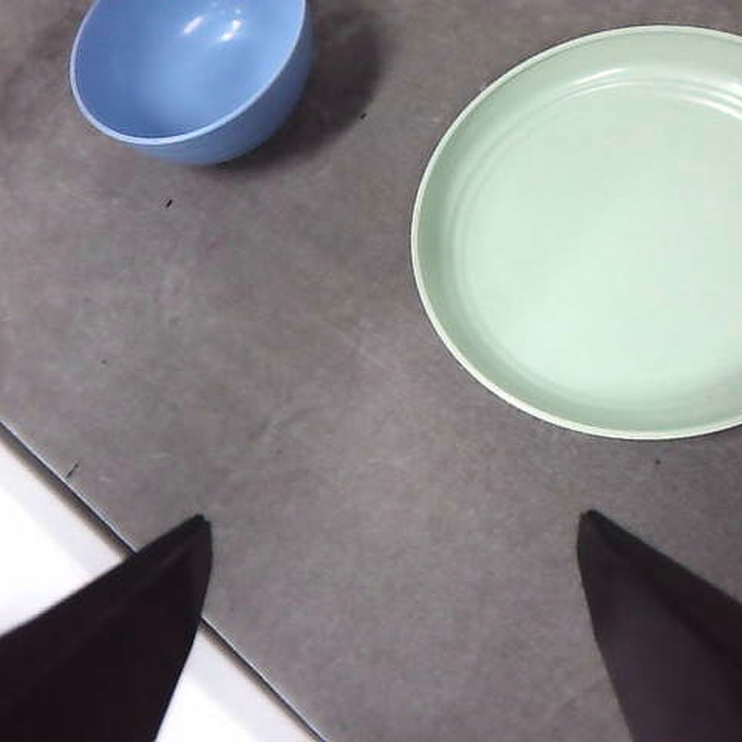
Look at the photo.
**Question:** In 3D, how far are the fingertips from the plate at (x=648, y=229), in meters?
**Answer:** about 0.26 m

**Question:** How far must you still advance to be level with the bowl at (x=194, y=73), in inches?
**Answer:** about 14 in

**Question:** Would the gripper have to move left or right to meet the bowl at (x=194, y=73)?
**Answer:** left

